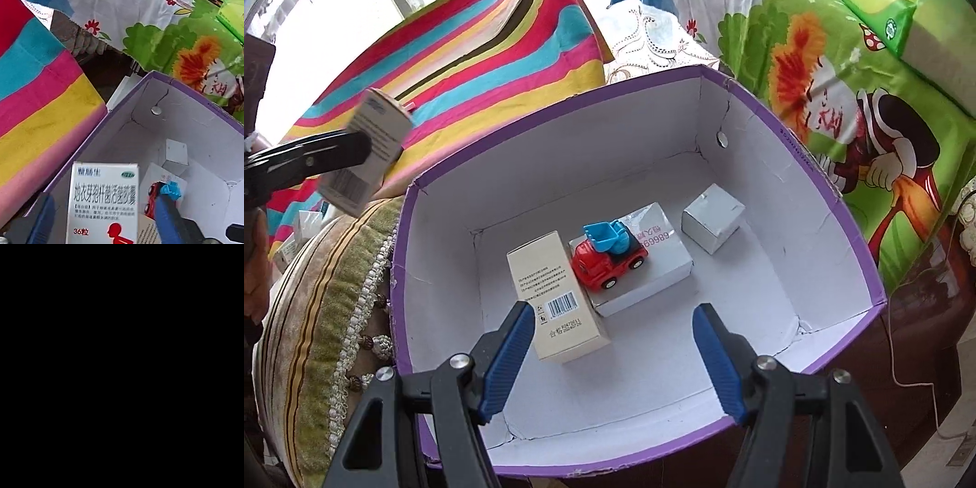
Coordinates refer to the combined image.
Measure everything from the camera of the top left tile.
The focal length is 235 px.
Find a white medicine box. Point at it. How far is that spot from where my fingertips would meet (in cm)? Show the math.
Where the fingertips would meet: pixel (102, 197), depth ≈ 13.1 cm
White medicine box: pixel (102, 221), depth ≈ 9.4 cm
Forward = object depth - fingertip depth = 9.4 - 13.1 = -3.7 cm
Right of the fingertips ≈ 0.0 cm
Down from the fingertips ≈ 0.1 cm
Distance = √(forward² + right² + down²) = √((-3.7)² + 0.0² + 0.1²) = 3.7 cm
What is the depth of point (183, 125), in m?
0.375
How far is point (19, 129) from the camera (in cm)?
23.6
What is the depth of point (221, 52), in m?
0.316
